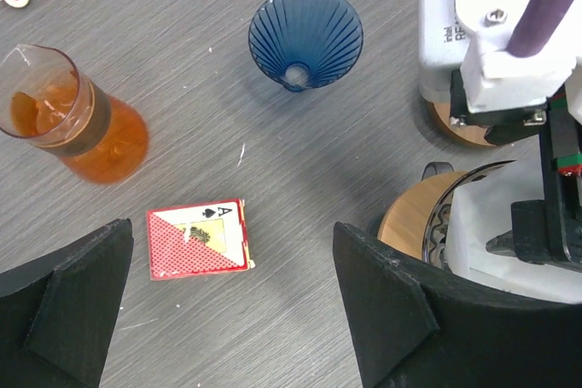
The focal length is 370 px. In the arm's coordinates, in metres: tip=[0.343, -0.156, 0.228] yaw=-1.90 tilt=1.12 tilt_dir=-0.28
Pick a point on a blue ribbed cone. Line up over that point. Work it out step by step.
Blue ribbed cone: pixel (306, 30)
Going straight down, the gripper lands at: (257, 257)
Gap right in the picture ~ 0.051 m
Gap up in the picture ~ 0.206 m
Picture right, in the arm's axes = (cos(yaw), sin(yaw)) = (cos(-1.90), sin(-1.90)) = (-0.323, -0.946)
Picture up, in the arm's axes = (-sin(yaw), cos(yaw)) = (0.946, -0.323)
Move = gap right * picture right + gap up * picture up = 0.051 * (-0.323, -0.946) + 0.206 * (0.946, -0.323) = (0.178, -0.115) m
Goal = tip + move = (0.343, -0.156) + (0.178, -0.115) = (0.521, -0.271) m
Length of the move = sqrt(0.178**2 + (-0.115)**2) = 0.212 m
Already lined up (within 0.02 m)? 0.212 >= 0.02, so no
